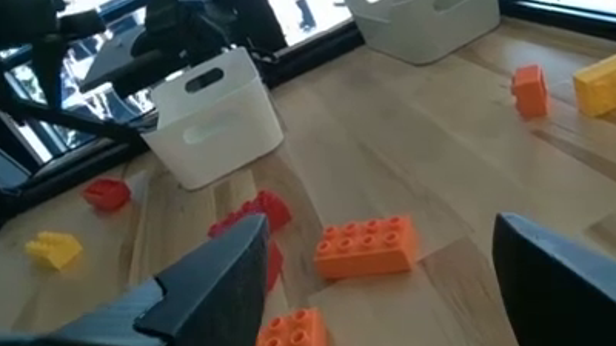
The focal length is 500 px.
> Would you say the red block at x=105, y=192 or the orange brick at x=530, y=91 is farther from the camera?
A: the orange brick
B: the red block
B
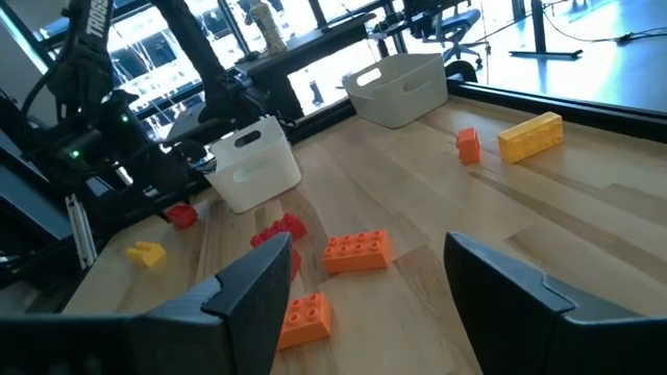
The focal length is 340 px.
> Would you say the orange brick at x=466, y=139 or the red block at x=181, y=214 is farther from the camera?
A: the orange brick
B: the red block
B
